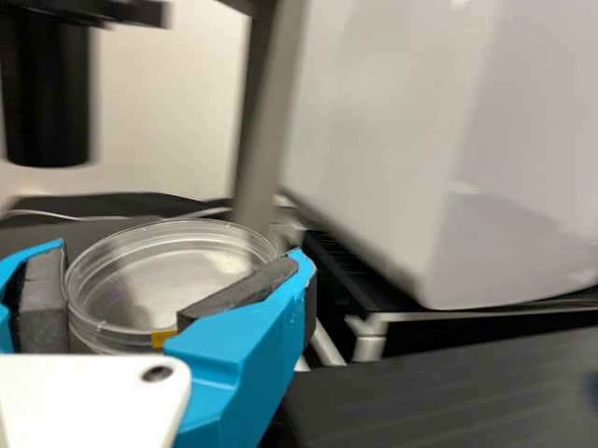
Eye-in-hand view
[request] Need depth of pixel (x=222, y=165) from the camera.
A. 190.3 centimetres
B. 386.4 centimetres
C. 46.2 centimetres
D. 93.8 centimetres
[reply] D.
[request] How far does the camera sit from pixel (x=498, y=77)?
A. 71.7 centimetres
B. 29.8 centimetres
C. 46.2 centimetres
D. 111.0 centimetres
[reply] B.
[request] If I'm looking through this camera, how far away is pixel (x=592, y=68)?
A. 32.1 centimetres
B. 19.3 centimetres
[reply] A.
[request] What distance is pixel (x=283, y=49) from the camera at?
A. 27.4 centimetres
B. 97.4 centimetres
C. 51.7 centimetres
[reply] A.
